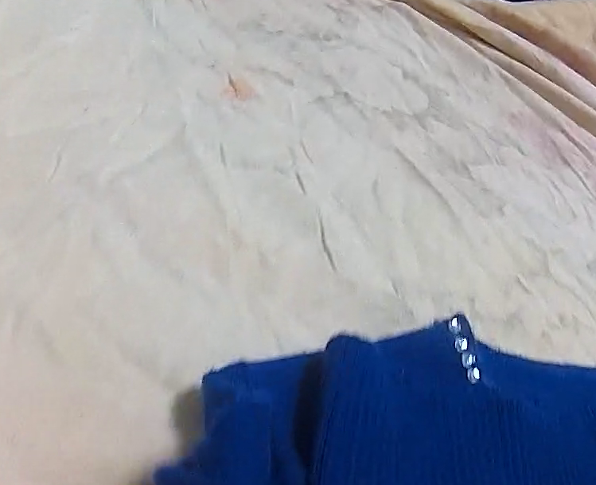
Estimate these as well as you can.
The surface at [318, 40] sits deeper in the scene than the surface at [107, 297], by 20.8 centimeters.
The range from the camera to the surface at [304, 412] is 14.9 centimeters.
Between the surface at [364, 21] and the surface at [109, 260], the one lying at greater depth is the surface at [364, 21].
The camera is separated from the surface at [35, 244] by 17.7 centimeters.
